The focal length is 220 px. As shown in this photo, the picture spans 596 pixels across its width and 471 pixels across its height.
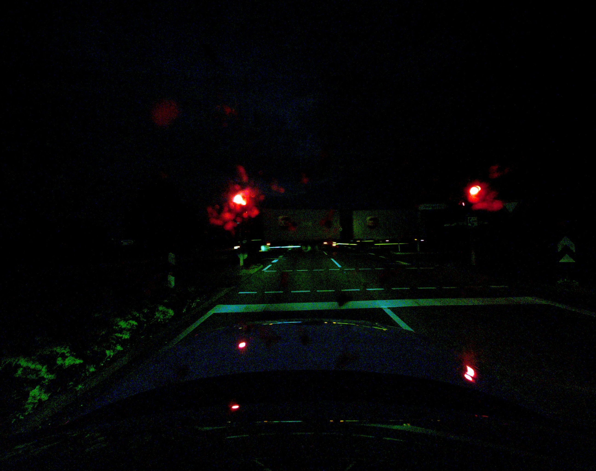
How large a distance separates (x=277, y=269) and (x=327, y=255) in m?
7.15

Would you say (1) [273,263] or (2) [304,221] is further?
(2) [304,221]

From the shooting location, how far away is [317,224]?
20.9 meters

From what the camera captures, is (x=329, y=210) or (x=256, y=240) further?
(x=329, y=210)

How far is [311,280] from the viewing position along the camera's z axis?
7617mm

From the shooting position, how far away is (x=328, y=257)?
15186 millimetres

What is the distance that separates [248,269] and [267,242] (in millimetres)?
10532

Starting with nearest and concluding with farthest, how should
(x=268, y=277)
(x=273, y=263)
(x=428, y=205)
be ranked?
(x=268, y=277) → (x=273, y=263) → (x=428, y=205)

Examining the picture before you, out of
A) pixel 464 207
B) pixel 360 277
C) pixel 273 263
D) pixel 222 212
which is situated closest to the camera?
pixel 360 277

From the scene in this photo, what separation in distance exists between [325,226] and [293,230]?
10.6 ft

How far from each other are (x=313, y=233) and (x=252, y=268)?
37.1 feet

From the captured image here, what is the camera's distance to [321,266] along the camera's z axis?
36.2ft

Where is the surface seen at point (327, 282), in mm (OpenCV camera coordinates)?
(820, 1534, 7149)

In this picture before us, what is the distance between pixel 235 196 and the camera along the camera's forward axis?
10516 millimetres

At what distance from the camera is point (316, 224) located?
2083 cm

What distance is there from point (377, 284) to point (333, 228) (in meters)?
14.8

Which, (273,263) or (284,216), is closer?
(273,263)

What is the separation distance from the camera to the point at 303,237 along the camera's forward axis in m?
20.4

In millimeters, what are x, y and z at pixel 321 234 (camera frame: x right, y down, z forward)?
(1849, 19, 20972)

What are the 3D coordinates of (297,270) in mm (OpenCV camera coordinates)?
(-186, 1573, 9773)

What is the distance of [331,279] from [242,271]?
3878 mm

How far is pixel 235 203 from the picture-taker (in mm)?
10548

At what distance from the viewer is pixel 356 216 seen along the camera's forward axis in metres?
21.7
